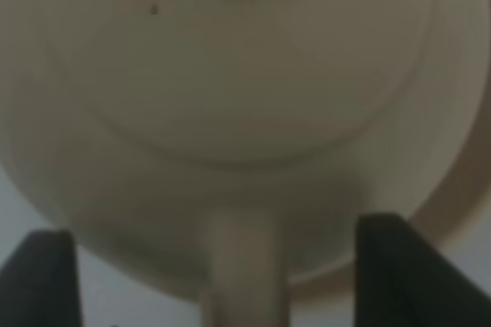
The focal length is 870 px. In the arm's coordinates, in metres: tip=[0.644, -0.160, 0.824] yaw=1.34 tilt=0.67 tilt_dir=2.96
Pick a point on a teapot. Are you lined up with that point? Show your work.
Teapot: at (241, 25)
Spot straight below the gripper: (189, 265)
Error right in the image ≈ 0.010 m
Error up in the image ≈ 0.042 m
Image right, in the arm's axes = (cos(yaw), sin(yaw)) = (cos(1.34), sin(1.34)) = (0.229, 0.973)
Image up, in the arm's axes = (-sin(yaw), cos(yaw)) = (-0.973, 0.229)
Move = error right × image right + error up × image up = 0.010 × (0.229, 0.973) + 0.042 × (-0.973, 0.229) = (-0.039, 0.019) m
Target = tip + move = (0.644, -0.160) + (-0.039, 0.019) = (0.605, -0.141) m
Length of the move = √((-0.039)² + 0.019²) = 0.043 m
Lined up (within 0.02 m)? 0.043 ≥ 0.02, so no
